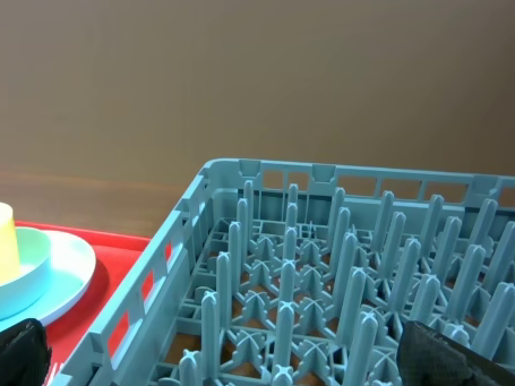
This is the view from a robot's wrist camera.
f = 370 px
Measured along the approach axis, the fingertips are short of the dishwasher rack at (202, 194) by 32 centimeters.
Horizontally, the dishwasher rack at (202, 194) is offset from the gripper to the left.
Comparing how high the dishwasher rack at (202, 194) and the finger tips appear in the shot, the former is higher.
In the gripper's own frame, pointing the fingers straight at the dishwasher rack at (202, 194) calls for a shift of 3 centimeters left and 10 centimeters down.
